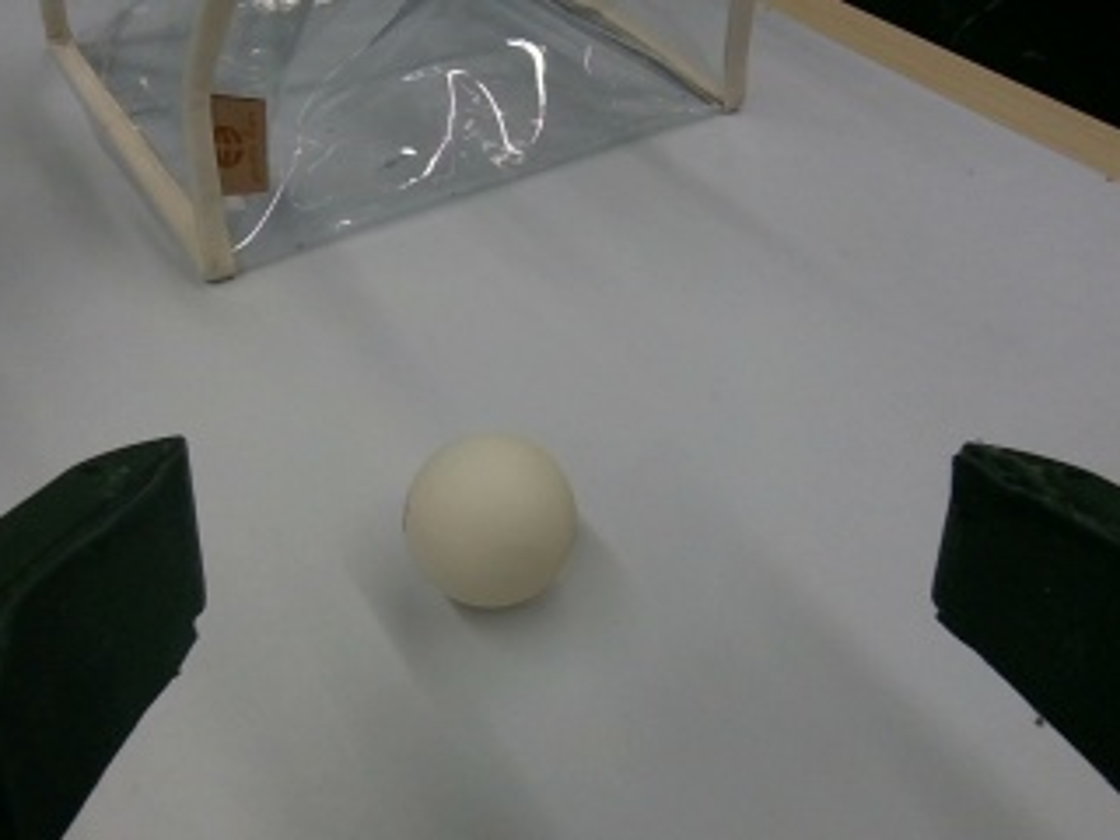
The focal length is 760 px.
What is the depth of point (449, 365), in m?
0.24
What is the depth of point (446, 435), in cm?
22.0
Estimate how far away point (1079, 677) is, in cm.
7.3
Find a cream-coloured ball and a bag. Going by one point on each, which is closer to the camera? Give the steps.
Cream-coloured ball: pixel (491, 502), depth ~ 16.1 cm
Bag: pixel (299, 117), depth ~ 32.9 cm
Comparison: 16.1 < 32.9
Closer to the camera: cream-coloured ball
